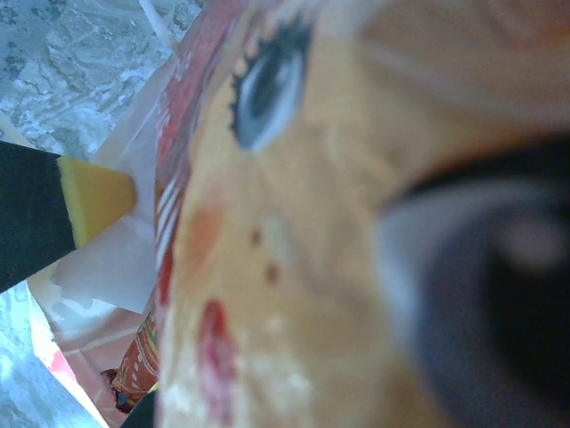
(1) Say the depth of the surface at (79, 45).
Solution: 49.0 cm.
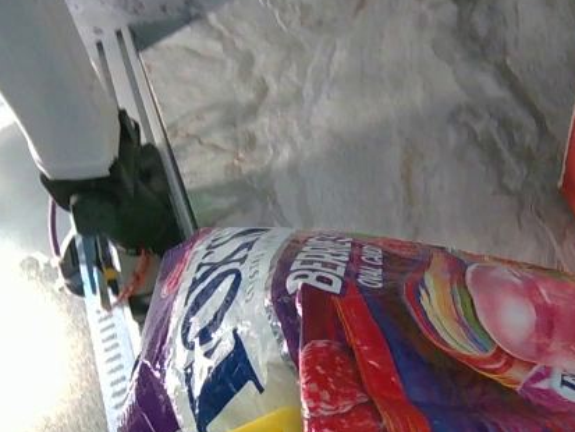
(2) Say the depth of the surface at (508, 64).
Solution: 50.7 cm.
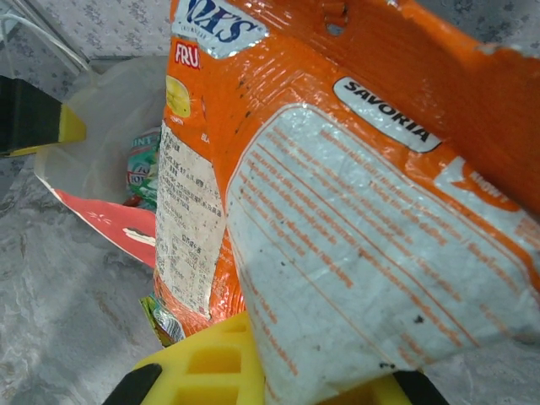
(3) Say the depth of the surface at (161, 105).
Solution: 36.3 cm.
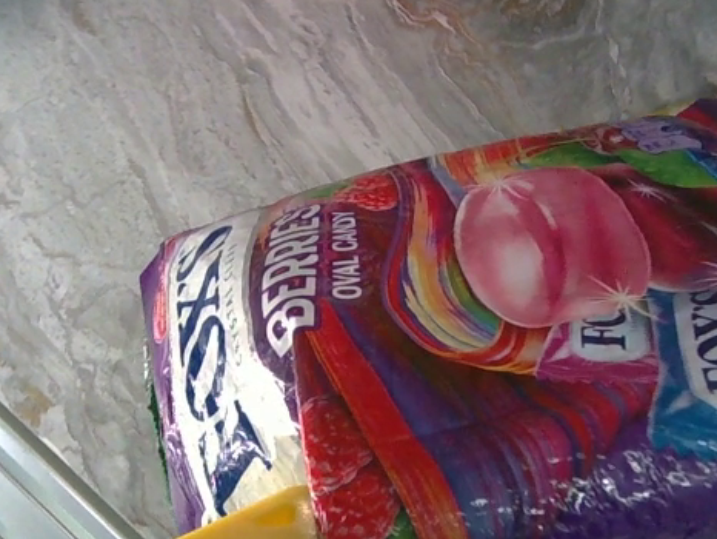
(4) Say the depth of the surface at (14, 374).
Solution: 27.4 cm.
